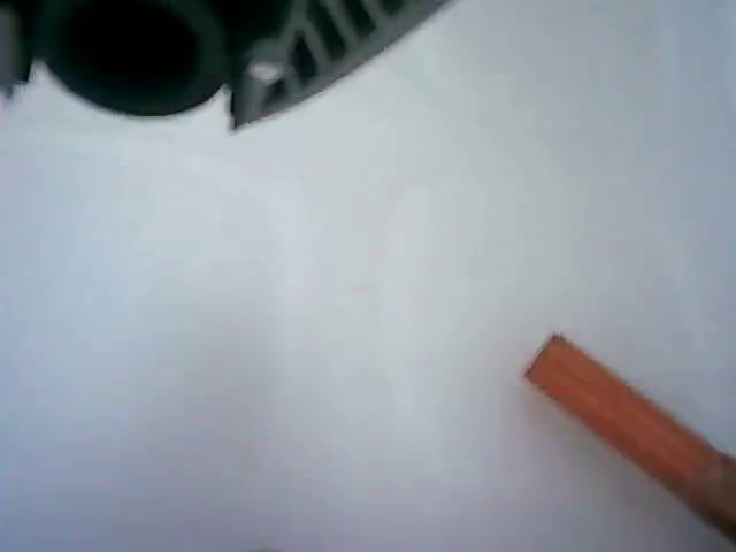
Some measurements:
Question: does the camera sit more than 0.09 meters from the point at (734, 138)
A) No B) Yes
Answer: B

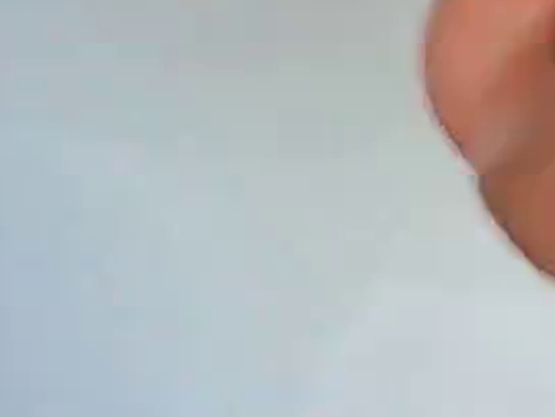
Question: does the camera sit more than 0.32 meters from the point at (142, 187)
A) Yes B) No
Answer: B

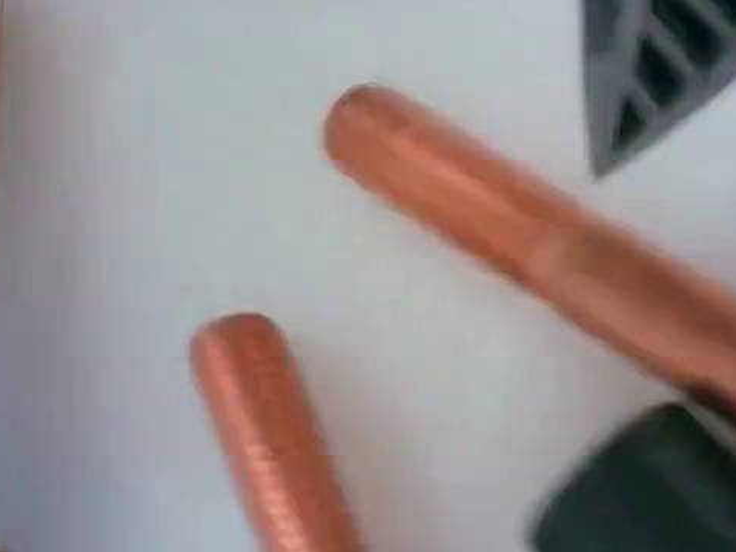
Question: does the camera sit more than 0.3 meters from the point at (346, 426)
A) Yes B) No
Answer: B

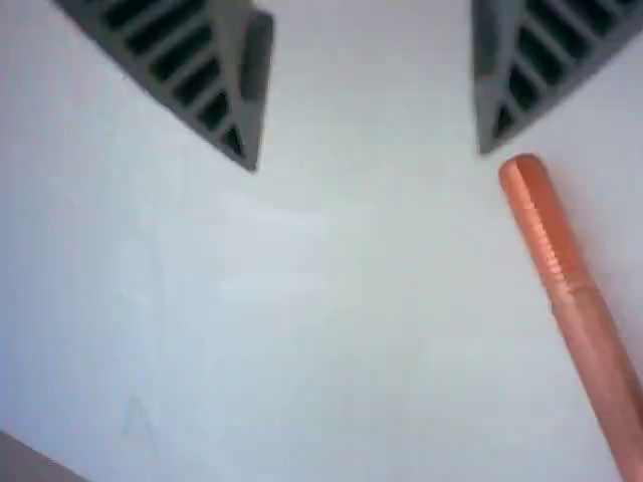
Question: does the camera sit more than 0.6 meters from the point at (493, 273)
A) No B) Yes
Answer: A

